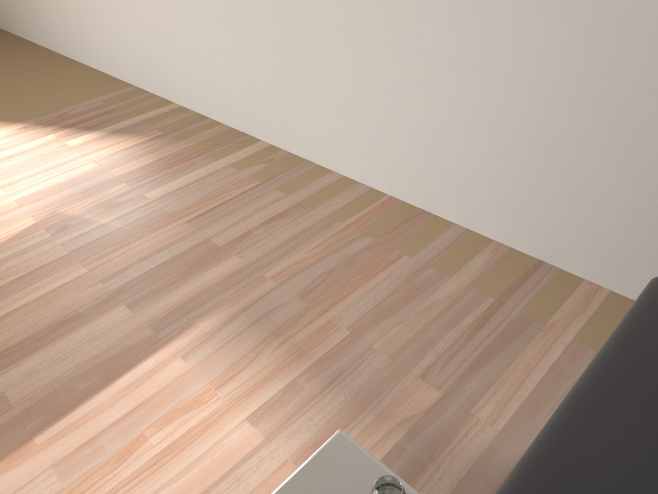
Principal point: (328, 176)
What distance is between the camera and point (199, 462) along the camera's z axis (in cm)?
140

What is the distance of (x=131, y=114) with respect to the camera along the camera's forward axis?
340 centimetres

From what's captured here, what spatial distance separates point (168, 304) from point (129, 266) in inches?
11.6

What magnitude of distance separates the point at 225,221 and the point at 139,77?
1826 mm

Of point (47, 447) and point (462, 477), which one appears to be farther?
point (47, 447)

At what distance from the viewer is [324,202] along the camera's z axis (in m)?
2.41

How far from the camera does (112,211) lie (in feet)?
8.03

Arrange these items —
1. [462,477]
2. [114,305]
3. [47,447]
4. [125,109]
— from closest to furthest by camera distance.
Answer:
[462,477]
[47,447]
[114,305]
[125,109]

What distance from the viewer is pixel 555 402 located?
4.90 feet

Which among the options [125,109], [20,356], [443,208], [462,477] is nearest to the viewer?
[462,477]

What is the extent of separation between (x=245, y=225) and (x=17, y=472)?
113 centimetres

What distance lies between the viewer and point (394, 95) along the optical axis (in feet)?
7.17

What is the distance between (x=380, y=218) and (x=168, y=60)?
1799 millimetres

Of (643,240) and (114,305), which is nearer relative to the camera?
(643,240)

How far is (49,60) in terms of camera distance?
4464 mm

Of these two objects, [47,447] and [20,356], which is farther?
[20,356]

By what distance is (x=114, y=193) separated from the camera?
8.49 feet

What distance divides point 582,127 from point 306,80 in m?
1.23

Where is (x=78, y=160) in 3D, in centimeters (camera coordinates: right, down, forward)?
(-128, -8, 290)

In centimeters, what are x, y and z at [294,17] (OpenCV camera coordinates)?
(-15, -68, 242)

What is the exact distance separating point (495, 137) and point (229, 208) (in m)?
1.14

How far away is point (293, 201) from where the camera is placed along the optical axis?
2.43 metres

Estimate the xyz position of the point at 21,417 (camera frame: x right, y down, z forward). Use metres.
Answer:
(-0.84, 0.66, 1.55)
